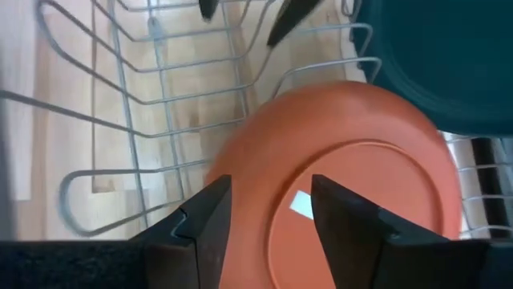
The silver rack at (157, 36) lies ahead of the gripper tips, along the gripper axis, by 15.8 cm.
To point right at the orange plate at (339, 129), I need to shift 3.9 cm to the right and 0.8 cm up.
The remaining forward travel before the fingers are even with the dark green top plate at (442, 40) is 13.9 cm.
Pointing the fingers straight at the dark green top plate at (442, 40) calls for a shift of 14.7 cm to the right and 6.0 cm up.
In gripper coordinates, the vertical delta from the gripper's pointing axis to the silver rack at (157, 36) is 6.3 cm up.
For the fingers to line up with the silver rack at (157, 36), the hand should shift 10.0 cm to the left.
